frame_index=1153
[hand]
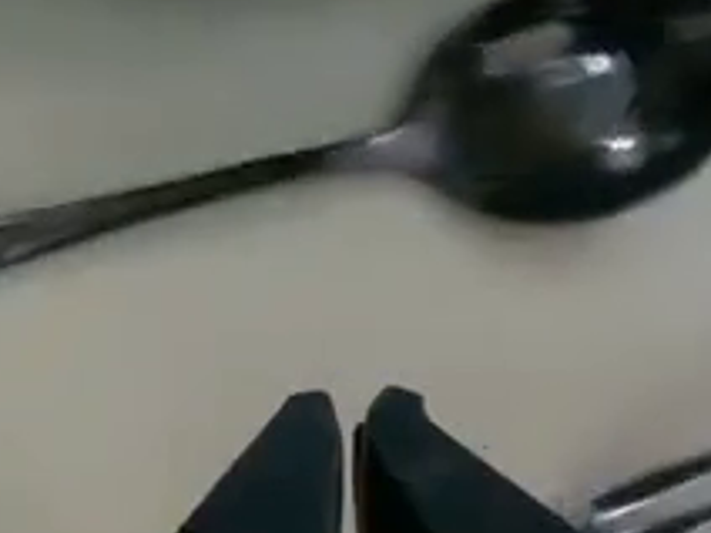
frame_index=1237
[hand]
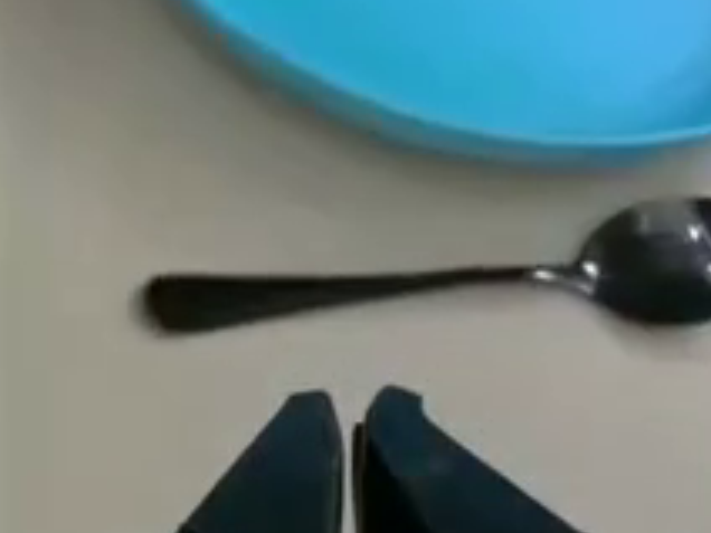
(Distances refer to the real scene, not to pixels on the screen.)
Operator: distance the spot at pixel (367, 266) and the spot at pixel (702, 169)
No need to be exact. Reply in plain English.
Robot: About 12 cm apart.
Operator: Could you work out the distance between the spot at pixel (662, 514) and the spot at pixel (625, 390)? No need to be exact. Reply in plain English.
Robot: Looks like 3 cm.
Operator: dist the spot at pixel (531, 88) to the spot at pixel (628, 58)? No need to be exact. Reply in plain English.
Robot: 4 cm
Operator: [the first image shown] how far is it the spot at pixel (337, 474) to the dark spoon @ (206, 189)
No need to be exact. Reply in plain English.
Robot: About 9 cm, straight-line.
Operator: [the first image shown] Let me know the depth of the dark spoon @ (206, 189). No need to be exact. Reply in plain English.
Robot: It's about 17 cm away.
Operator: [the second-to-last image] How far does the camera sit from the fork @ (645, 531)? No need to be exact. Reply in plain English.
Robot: The fork @ (645, 531) sits about 17 cm away.
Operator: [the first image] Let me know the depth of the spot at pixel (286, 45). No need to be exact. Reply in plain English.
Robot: It's roughly 18 cm from the lens.
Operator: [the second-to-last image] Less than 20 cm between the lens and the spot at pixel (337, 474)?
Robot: Yes
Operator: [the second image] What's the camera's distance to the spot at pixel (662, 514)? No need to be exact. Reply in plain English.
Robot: Roughly 28 cm.
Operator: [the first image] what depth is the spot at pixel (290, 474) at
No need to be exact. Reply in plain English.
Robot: 8 cm.
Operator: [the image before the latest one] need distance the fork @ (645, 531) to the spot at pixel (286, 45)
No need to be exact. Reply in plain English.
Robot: Straight line: 10 cm.
